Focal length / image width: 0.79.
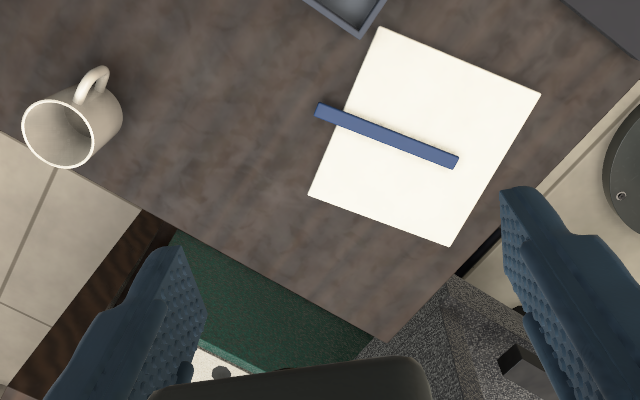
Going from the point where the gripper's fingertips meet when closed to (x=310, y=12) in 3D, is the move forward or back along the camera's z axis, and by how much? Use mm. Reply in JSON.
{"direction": "forward", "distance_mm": 393}

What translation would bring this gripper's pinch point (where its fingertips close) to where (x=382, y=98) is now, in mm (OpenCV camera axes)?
(64, -133, 425)

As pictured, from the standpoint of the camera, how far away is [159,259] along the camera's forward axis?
14.9 centimetres

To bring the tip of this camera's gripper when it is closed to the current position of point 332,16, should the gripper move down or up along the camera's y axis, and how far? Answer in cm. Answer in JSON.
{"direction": "up", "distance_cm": 20.6}

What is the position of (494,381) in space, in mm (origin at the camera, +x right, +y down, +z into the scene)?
(361, 375, 1056)

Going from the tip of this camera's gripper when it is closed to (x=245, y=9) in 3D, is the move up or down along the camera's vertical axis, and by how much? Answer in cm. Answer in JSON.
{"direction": "up", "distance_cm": 22.3}

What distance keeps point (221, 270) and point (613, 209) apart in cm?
109.0

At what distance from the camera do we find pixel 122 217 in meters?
1.53

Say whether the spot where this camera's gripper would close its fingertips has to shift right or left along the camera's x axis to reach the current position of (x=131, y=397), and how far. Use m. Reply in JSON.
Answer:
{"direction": "left", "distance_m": 0.049}

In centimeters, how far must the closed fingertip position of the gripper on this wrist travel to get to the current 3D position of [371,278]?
55.5

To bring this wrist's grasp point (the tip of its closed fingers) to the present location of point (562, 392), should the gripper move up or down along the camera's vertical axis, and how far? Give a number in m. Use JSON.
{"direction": "down", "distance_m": 0.024}

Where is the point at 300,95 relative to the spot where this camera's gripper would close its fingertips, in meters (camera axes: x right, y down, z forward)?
(-0.030, -0.138, 0.434)

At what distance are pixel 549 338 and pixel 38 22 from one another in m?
0.62

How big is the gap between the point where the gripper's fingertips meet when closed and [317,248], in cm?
52.9

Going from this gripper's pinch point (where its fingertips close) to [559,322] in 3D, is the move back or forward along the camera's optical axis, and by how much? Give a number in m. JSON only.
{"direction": "back", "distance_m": 0.049}

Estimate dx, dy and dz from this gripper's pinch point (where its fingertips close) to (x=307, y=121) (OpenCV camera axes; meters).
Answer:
(-0.022, -0.110, 0.448)

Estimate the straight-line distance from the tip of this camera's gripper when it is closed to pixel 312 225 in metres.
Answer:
0.51

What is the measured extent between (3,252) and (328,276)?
136.1cm

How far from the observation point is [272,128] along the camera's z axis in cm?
61.1

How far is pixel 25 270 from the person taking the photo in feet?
5.38
